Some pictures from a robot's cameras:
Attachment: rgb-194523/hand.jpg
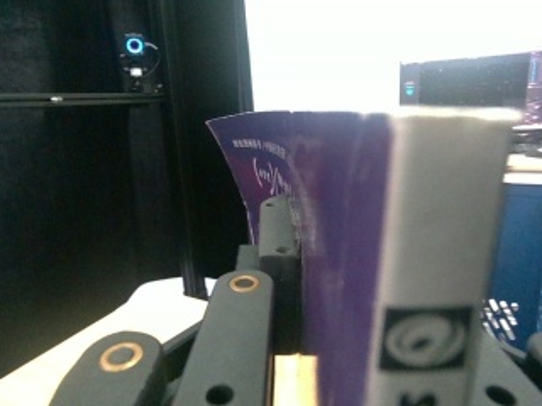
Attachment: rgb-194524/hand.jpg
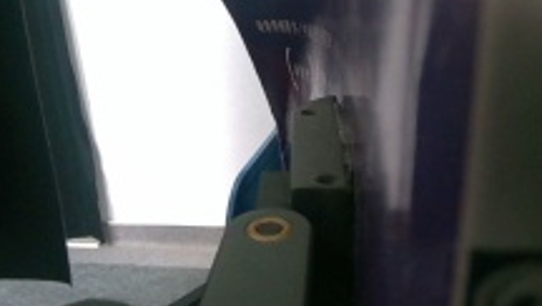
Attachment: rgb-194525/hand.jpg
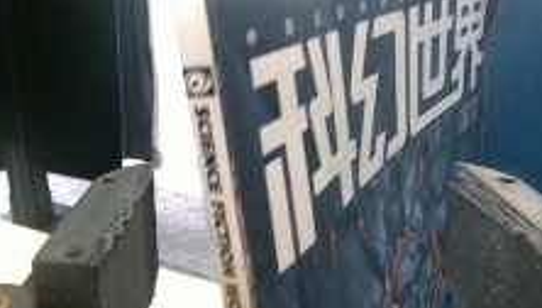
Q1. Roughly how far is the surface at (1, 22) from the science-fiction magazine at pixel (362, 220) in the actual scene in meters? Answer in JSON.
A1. {"answer_m": 1.46}

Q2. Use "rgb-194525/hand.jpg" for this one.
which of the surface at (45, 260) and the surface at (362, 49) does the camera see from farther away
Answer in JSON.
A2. {"answer": "surface at (362, 49)"}

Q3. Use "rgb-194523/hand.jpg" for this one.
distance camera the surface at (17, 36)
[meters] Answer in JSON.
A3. {"answer_m": 1.17}

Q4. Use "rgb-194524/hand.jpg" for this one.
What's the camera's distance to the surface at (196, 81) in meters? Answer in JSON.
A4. {"answer_m": 1.82}

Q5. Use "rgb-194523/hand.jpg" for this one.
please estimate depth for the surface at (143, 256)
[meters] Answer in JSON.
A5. {"answer_m": 1.71}

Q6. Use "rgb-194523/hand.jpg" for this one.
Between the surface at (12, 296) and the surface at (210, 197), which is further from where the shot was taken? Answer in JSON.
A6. {"answer": "surface at (210, 197)"}

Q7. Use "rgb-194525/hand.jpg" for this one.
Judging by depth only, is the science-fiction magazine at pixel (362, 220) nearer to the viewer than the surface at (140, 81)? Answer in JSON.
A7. {"answer": true}

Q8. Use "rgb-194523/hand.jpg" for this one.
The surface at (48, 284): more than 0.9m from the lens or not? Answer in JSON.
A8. {"answer": true}

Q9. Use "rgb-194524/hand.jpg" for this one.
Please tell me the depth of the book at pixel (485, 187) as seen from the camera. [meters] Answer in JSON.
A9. {"answer_m": 0.04}

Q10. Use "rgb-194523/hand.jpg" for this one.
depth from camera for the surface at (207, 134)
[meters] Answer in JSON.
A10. {"answer_m": 1.66}

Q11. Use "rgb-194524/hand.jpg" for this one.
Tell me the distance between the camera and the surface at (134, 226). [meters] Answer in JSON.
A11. {"answer_m": 2.02}

